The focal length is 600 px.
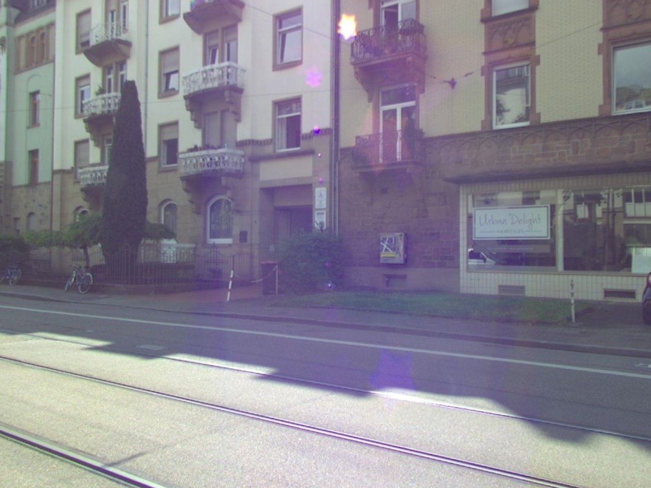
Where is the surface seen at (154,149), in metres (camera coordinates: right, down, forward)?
(-8.26, -4.46, 28.71)

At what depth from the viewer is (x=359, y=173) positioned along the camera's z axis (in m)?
20.4

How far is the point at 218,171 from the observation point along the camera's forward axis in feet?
79.2

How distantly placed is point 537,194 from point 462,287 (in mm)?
3611

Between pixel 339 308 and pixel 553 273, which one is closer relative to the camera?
pixel 339 308

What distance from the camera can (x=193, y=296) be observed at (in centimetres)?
2042

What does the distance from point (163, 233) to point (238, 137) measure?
195 inches

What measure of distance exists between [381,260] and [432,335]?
869cm

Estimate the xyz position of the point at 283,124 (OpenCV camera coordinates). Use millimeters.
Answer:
(-1730, -4810, 24629)

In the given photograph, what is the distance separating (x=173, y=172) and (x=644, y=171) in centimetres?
1959

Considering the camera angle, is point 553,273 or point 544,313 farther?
point 553,273

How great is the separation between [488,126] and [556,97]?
7.00ft

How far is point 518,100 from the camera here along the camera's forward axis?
23.0 m

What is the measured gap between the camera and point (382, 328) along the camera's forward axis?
12.5 metres

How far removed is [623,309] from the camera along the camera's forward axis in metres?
14.7

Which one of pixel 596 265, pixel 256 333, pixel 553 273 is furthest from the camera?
pixel 596 265

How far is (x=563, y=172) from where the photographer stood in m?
16.5

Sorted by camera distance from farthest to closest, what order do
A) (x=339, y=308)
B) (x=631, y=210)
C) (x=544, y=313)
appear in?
(x=631, y=210), (x=339, y=308), (x=544, y=313)

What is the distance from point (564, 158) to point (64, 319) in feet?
46.1

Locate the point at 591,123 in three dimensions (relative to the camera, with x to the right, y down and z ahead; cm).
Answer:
(748, -332, 1683)

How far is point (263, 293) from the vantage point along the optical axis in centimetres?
2132

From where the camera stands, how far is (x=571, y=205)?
808 inches

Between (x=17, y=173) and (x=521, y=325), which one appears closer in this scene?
(x=521, y=325)
